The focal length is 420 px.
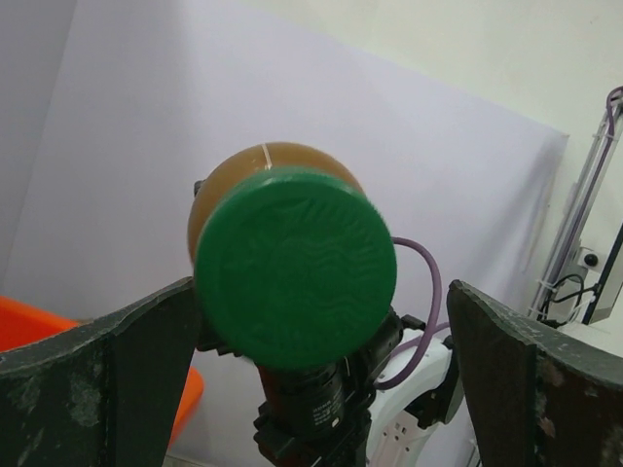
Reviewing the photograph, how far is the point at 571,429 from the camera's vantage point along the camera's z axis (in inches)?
2.56

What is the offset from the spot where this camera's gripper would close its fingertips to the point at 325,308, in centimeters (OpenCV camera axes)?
(-0.2, -0.4, -6.7)

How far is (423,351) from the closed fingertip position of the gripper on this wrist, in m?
0.32

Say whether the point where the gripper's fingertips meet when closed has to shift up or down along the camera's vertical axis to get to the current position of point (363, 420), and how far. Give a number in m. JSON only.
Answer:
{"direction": "down", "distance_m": 0.129}

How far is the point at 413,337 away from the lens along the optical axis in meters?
0.48

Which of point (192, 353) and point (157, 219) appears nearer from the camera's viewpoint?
point (192, 353)

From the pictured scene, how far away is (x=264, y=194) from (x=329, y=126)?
78.4 cm

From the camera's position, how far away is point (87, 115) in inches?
32.71

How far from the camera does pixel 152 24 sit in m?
0.81

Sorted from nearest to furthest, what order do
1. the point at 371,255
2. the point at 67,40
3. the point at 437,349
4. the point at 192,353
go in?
the point at 371,255 → the point at 192,353 → the point at 437,349 → the point at 67,40

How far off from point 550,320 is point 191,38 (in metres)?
0.86

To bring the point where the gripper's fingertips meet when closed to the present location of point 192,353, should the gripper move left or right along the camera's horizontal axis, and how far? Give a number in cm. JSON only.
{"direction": "left", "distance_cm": 4.4}

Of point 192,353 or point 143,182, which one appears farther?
point 143,182

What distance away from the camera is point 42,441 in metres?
0.07

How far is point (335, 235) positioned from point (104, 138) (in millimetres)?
873

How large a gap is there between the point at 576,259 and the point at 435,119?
38.6 centimetres

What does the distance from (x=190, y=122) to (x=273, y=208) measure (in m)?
0.81

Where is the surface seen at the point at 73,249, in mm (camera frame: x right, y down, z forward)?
(-467, 32, 859)

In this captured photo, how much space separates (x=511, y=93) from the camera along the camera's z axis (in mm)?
864

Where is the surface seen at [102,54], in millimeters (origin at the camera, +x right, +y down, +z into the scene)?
(-392, -337, 818)

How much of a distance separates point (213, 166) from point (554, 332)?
79.8 cm

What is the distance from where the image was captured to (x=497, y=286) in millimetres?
863

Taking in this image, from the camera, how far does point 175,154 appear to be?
0.83 m

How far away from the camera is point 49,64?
31.30 inches

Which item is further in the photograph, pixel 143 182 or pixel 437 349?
pixel 143 182

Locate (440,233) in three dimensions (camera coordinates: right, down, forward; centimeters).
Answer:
(26.7, 0.1, 84.9)

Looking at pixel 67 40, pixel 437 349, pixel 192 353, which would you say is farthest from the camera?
pixel 67 40
